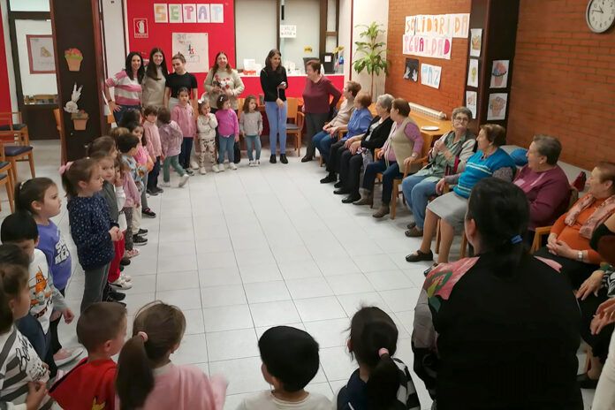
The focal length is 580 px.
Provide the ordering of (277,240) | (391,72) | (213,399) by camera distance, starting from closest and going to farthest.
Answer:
1. (213,399)
2. (277,240)
3. (391,72)

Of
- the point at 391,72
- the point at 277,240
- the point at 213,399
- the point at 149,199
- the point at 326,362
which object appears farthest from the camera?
the point at 391,72

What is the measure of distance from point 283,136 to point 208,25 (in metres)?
2.80

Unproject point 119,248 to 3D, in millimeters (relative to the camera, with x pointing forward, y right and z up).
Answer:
(4328, -1398, -326)

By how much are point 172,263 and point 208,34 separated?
613cm

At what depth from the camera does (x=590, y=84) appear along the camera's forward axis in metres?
5.06

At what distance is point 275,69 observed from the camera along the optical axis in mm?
8453

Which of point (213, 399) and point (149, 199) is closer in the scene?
point (213, 399)

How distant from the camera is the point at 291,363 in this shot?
74.7 inches

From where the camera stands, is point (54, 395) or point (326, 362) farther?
point (326, 362)

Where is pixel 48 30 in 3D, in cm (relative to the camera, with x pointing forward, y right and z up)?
(949, -423, 285)

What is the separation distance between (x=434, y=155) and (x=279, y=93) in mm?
3487

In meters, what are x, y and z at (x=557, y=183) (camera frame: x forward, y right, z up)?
(4.29, 1.84, 0.16)

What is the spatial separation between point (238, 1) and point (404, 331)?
28.5 feet

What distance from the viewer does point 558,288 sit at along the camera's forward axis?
66.7 inches

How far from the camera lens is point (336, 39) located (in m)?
11.5

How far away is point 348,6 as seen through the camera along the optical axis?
33.5ft

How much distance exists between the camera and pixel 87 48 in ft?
21.1

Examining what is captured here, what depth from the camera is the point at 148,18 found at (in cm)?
983

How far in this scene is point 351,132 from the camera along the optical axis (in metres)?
7.46

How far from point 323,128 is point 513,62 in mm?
2884

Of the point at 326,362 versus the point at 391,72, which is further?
the point at 391,72

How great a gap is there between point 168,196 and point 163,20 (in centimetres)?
423
